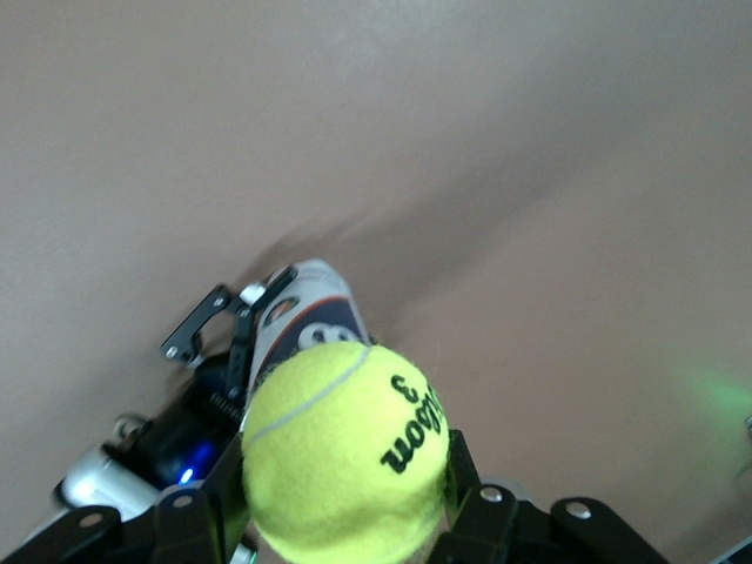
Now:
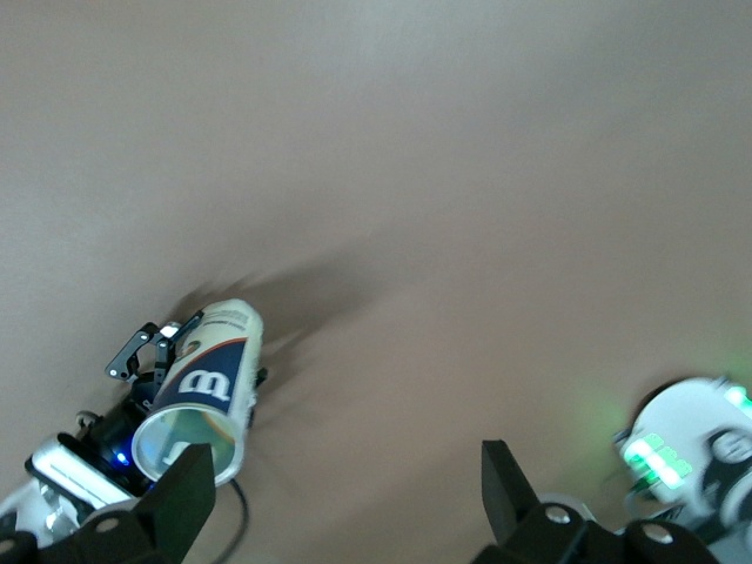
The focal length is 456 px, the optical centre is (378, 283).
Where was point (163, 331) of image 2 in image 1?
[244, 295]
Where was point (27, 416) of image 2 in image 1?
[53, 436]
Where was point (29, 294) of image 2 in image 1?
[57, 272]
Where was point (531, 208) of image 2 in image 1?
[664, 142]
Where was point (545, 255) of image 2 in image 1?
[678, 201]
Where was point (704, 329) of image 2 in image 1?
out of view
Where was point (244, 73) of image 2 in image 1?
out of view
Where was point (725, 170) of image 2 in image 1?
out of view
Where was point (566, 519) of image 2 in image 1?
on the gripper
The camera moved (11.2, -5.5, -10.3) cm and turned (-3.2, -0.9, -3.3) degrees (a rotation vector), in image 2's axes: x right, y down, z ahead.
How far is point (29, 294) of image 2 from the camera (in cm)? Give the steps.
In image 1: (57, 272)
Lens distortion: small
Corrected for the turn = (57, 272) rotated by (3.2, 0.9, 3.3) degrees = (68, 229)
Parallax in y = 229 - 294 = -65 px
Pixels from centre = 229 - 283 = -54 px
Depth = (focal length * move down - pixels from centre * move ahead) / parallax = (456 * (-5.5) - (-54) * (-10.3)) / (-65) = (-2508 - 556.2) / (-65) = -3064.2 / (-65) = 47.1 cm
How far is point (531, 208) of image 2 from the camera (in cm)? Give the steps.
In image 1: (664, 142)
Lens distortion: small
Corrected for the turn = (664, 142) rotated by (3.2, 0.9, 3.3) degrees = (688, 130)
Parallax in x = 688 - 531 = 157 px
Pixels from centre = 688 - 378 = 310 px
Depth = (focal length * move right - pixels from centre * move ahead) / parallax = (456 * 11.2 - 310 * (-10.3)) / 157 = (5107.2 - (-3193)) / 157 = 8300.2 / 157 = 52.9 cm
